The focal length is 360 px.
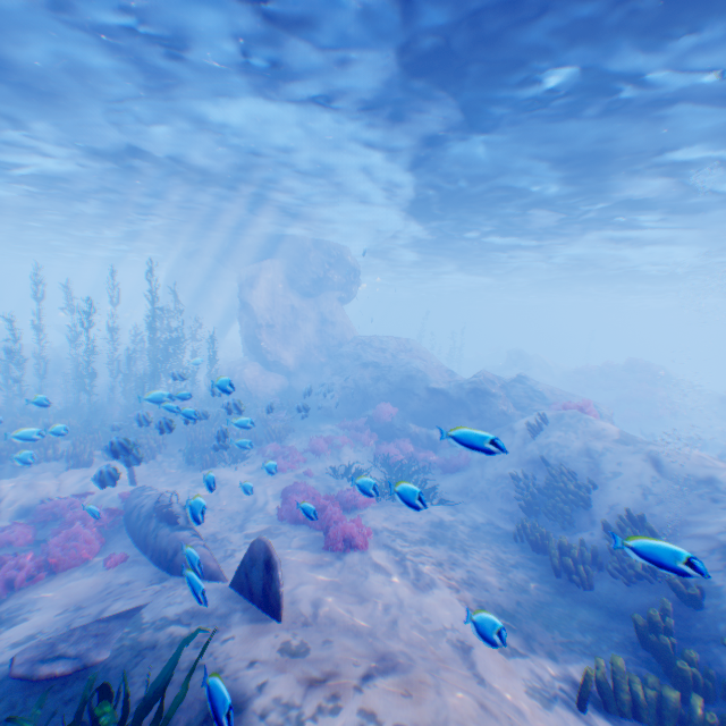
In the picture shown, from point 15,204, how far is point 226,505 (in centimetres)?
2588

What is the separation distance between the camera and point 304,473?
14.9m

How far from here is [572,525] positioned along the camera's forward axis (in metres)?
10.4

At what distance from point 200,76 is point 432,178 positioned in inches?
374

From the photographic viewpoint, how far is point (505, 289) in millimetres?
54031

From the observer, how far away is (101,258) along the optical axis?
44844mm

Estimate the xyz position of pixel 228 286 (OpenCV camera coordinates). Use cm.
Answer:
(-1444, -823, 3900)

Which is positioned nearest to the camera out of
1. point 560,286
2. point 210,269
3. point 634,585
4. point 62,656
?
point 62,656

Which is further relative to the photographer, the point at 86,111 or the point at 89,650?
the point at 86,111

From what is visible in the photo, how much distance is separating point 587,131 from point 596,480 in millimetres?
10940

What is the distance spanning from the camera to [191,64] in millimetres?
9461

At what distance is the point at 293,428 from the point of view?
746 inches

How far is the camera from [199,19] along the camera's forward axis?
804 centimetres

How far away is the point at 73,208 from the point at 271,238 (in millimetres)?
12569

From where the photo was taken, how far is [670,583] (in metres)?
6.42

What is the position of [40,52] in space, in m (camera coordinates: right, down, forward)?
(-8.31, -7.99, 9.35)

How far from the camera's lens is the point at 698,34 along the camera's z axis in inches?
303

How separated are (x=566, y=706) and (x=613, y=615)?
2.96 meters

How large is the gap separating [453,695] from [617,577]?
6313mm

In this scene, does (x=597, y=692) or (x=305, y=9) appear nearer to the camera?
(x=597, y=692)

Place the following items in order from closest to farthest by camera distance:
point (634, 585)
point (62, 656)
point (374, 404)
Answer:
point (62, 656), point (634, 585), point (374, 404)

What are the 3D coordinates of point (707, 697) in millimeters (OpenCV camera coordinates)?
(4787, 4645, 5047)
